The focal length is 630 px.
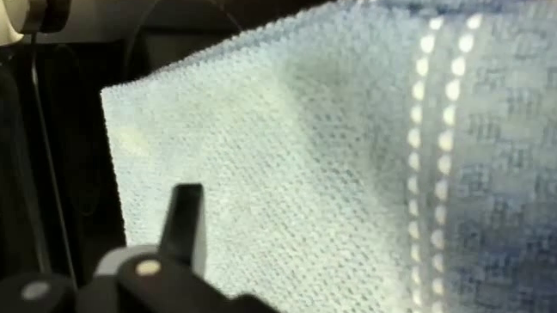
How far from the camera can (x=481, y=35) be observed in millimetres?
153

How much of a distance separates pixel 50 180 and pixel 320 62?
0.510 meters

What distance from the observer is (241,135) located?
0.254 m

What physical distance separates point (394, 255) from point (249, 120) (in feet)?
0.282

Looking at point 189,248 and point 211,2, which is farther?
point 211,2

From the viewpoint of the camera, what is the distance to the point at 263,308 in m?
0.097

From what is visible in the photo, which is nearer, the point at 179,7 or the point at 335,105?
the point at 335,105

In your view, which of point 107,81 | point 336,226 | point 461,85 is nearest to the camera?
point 461,85

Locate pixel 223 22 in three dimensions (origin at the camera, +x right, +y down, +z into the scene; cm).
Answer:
(-2.6, -6.1, 28.8)

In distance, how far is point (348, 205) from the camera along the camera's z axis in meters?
0.202

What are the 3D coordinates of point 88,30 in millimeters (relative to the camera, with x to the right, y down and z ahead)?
(-143, -95, 469)

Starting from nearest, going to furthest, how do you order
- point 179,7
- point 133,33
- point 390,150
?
point 390,150 < point 179,7 < point 133,33

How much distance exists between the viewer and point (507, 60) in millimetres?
149

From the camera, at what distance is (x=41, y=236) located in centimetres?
63.9

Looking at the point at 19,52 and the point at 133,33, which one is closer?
the point at 133,33

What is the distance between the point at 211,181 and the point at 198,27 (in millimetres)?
81

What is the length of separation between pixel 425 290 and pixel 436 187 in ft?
0.103

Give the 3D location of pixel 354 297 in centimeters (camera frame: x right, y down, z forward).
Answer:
(2.5, 4.6, 20.9)

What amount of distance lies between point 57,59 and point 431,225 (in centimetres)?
47.2

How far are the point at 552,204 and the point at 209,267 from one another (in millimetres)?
190

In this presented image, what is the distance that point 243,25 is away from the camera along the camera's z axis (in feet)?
0.896

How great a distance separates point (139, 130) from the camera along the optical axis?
1.134 ft

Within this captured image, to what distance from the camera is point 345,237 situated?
206mm
